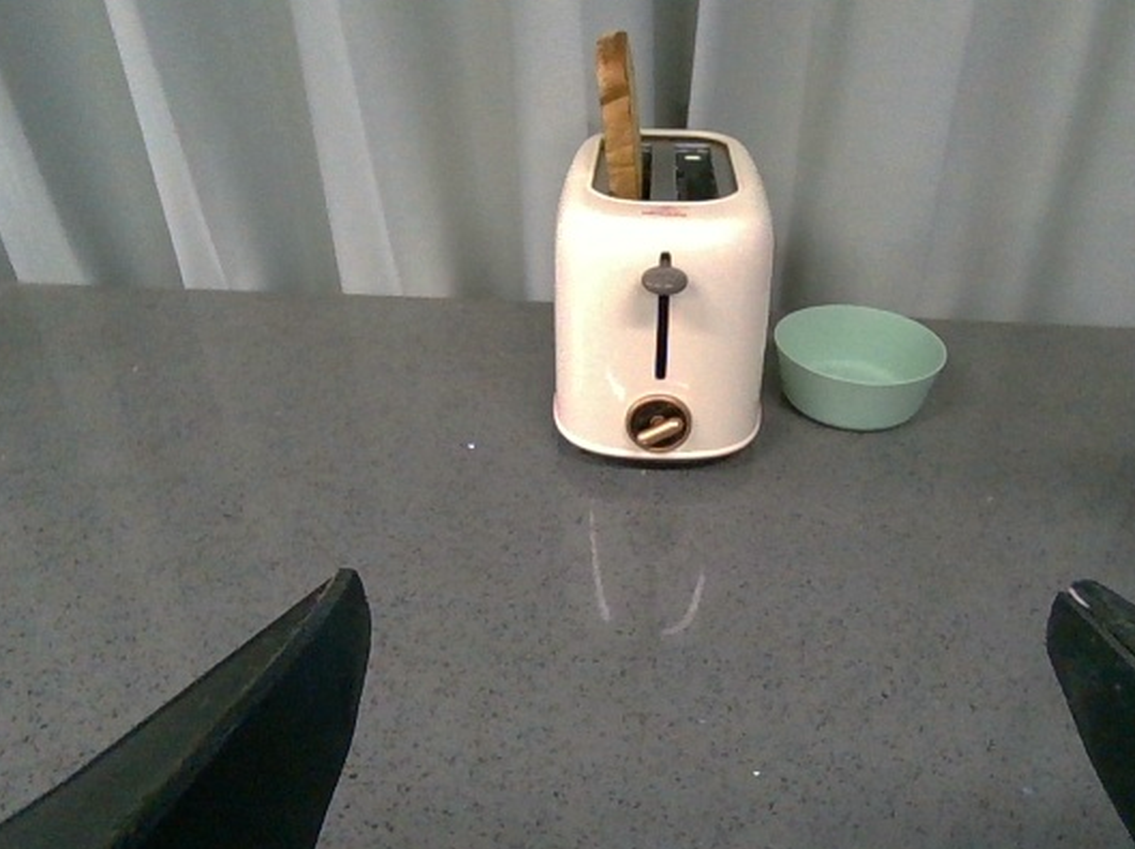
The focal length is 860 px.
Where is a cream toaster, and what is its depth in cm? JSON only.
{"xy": [661, 275], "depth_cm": 45.2}
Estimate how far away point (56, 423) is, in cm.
59.6
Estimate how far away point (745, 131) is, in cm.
67.4
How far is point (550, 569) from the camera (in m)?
0.470
